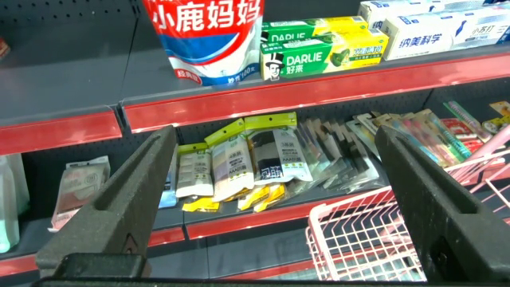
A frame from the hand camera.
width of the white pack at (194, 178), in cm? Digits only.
8.2
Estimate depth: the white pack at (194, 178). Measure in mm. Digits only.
679
